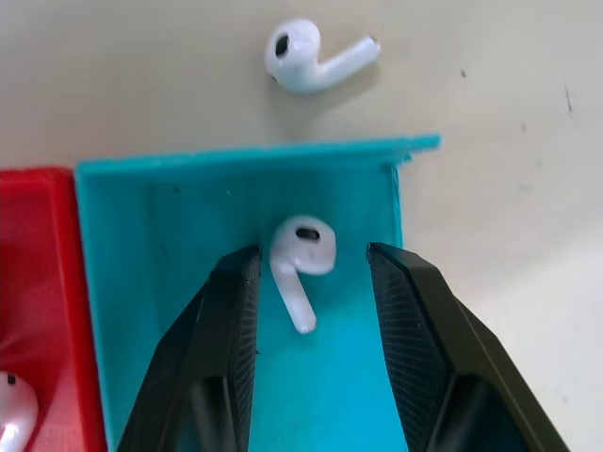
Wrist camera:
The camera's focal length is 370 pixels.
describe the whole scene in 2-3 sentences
Two black gripper fingers reach in from the bottom of the view over a teal open-top tray that holds a white earbud. A second white earbud lies on the pale, lightly marked surface beyond the tray. At the left edge is part of a red tray with a rounded white object partly in view.

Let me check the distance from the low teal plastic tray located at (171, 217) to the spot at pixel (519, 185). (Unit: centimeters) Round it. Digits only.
11

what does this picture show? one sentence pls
A black two-finger gripper is positioned over a teal tray with a white earbud in it, with another white earbud on the pale surface outside and part of a red tray at the left.

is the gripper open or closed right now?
The gripper is open, with a clear gap between its two black fingers.

